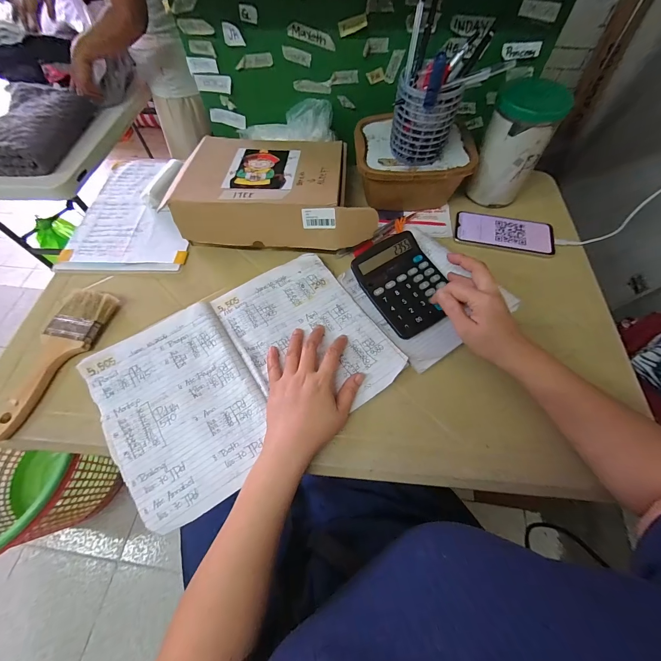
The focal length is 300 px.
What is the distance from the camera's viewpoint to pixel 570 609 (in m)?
0.183

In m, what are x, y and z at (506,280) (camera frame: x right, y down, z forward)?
(0.311, -0.088, 0.526)

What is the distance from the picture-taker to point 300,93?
0.556 m

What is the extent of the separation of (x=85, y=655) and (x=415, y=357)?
3.775 feet

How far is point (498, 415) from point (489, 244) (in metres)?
0.293

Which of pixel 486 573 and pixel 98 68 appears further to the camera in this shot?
pixel 98 68

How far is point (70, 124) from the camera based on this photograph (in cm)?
89.2

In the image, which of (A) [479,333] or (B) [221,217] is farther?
(B) [221,217]

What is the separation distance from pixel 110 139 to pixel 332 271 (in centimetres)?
103.7

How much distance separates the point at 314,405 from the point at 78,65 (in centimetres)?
126.0

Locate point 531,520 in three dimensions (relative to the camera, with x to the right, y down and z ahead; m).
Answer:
(0.627, 0.592, 0.929)

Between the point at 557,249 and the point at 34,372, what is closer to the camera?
the point at 34,372

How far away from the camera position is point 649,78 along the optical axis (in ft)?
3.087

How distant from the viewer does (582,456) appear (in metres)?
0.344

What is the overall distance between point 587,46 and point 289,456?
1732mm

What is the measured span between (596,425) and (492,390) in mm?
106

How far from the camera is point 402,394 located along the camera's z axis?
39.7cm

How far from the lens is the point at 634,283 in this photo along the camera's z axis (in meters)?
0.813

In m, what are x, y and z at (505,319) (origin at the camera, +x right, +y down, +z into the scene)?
(0.212, -0.013, 0.361)

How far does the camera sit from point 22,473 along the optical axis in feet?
3.144

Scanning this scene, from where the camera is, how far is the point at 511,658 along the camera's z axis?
0.173 meters

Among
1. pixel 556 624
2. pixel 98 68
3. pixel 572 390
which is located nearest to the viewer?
pixel 556 624

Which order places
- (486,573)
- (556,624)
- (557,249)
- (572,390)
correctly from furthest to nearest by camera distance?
(557,249), (572,390), (486,573), (556,624)
